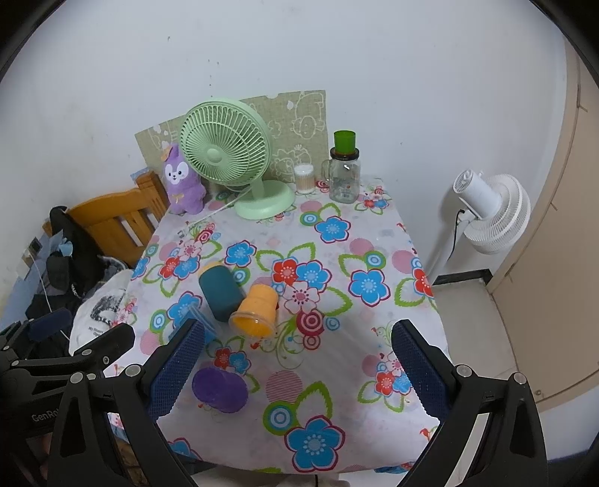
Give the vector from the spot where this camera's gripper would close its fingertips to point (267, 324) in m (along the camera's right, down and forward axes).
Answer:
(-0.046, 0.065, 0.201)

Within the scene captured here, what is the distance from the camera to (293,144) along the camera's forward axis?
61.5 centimetres

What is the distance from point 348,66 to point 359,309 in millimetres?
589

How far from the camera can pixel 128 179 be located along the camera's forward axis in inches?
25.48

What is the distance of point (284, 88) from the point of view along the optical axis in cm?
48.9

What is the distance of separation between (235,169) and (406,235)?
0.411 meters

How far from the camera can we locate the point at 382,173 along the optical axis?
682mm

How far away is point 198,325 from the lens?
0.105m

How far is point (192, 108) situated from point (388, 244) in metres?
0.509

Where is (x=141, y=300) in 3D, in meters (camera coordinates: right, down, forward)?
(-0.377, 0.106, 0.456)

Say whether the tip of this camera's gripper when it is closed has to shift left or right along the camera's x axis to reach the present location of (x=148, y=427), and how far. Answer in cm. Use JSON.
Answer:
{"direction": "left", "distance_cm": 4.3}

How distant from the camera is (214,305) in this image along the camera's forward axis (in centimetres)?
37.9

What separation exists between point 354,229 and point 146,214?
2.537 feet

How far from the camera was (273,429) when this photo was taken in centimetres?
27.1

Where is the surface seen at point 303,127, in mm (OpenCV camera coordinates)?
(15, -362, 577)

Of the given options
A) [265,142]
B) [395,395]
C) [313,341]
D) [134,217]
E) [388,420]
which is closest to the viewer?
[388,420]

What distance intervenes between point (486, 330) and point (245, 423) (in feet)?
4.490

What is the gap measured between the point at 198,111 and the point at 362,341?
517 millimetres

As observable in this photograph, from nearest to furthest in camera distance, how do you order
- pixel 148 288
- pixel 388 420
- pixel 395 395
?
pixel 388 420, pixel 395 395, pixel 148 288

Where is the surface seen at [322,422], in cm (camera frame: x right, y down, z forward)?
(3.6, 24.4, 27.3)

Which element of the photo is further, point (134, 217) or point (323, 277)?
point (134, 217)

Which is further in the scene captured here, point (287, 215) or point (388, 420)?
point (287, 215)

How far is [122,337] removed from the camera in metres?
0.111

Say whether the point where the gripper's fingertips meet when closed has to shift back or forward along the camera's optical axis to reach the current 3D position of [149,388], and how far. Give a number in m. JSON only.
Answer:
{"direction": "back", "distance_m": 0.071}

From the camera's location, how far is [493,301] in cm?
105.3

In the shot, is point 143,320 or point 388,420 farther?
point 143,320

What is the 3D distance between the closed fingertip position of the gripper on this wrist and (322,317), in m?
0.275
